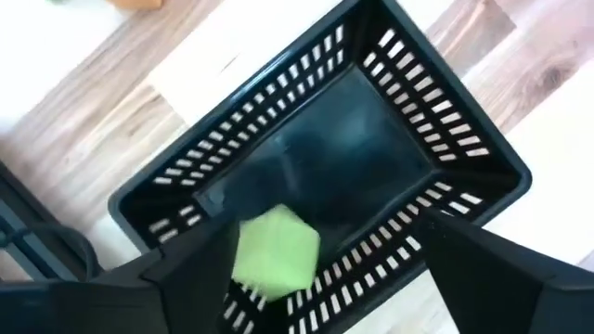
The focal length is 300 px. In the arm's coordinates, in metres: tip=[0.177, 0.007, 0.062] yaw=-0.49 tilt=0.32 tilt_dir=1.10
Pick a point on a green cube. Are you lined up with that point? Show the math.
Green cube: pixel (277, 250)
Going straight down, the gripper lands at: (317, 198)
Error right in the image ≈ -0.021 m
Error up in the image ≈ -0.019 m
Image right, in the arm's axes = (cos(yaw), sin(yaw)) = (cos(-0.49), sin(-0.49)) = (0.882, -0.471)
Image up, in the arm's axes = (-sin(yaw), cos(yaw)) = (0.471, 0.882)
Move = error right × image right + error up × image up = -0.021 × (0.882, -0.471) + (-0.019) × (0.471, 0.882) = (-0.027, -0.007) m
New position = tip + move = (0.177, 0.007) + (-0.027, -0.007) = (0.150, 0.000) m
Distance to move = √((-0.027)² + (-0.007)²) = 0.028 m
Lined up (within 0.02 m)? 0.028 ≥ 0.02, so no
